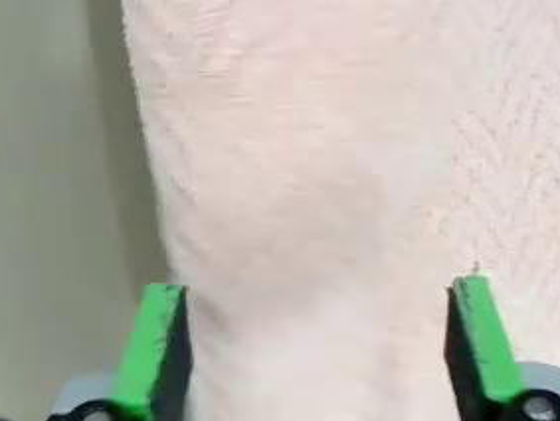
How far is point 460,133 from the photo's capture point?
0.213 m

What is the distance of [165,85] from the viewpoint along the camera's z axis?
6.88 inches

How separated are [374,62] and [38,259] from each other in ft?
0.395

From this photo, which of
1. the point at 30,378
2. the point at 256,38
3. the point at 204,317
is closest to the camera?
the point at 256,38

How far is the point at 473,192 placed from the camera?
0.219 meters

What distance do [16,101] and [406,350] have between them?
14.4cm

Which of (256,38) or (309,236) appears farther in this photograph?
(309,236)

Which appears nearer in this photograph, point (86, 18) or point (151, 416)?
point (151, 416)

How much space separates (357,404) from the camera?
8.60 inches

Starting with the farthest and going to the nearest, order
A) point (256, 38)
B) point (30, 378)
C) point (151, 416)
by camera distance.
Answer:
point (30, 378), point (256, 38), point (151, 416)

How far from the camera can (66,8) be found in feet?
0.697

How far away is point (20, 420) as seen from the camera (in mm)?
223

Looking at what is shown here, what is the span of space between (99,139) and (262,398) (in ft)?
0.310

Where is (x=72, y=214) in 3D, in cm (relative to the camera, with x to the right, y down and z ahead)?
(-6.6, 0.2, 22.2)

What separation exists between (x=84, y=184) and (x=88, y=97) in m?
0.027

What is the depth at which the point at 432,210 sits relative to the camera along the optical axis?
21.6 centimetres

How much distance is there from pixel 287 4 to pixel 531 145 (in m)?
0.096

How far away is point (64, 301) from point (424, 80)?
132 millimetres

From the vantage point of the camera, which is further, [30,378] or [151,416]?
[30,378]

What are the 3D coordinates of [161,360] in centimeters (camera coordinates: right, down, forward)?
(-2.1, 2.6, 12.3)

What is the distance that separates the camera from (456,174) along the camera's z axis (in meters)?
0.216

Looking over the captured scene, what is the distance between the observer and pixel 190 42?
0.172m

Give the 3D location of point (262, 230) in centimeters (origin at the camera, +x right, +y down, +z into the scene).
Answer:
(-0.5, 0.5, 19.6)
